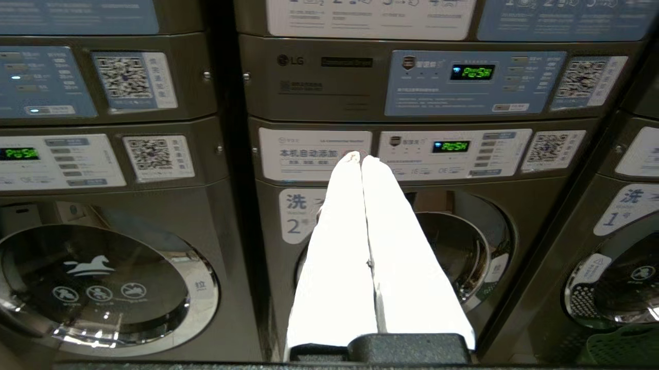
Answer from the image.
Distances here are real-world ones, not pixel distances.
est. distance point (588, 72) to point (83, 70) ... 78.4 cm
depth of the green laundry basket at (623, 350) ... 108.0 cm
point (27, 276) depth ... 74.6 cm
point (569, 25) distance to camera ... 50.0 cm
